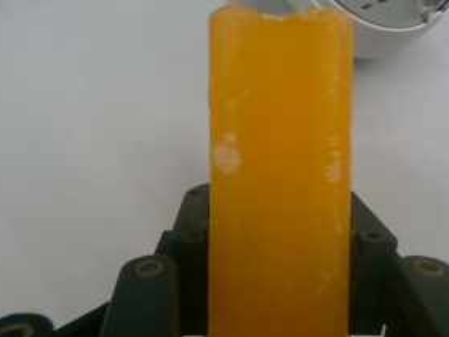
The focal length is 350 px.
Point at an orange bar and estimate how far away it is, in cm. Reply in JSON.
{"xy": [282, 59], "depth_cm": 7.4}
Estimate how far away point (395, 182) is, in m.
0.204
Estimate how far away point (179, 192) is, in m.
0.206
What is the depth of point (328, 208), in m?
0.075
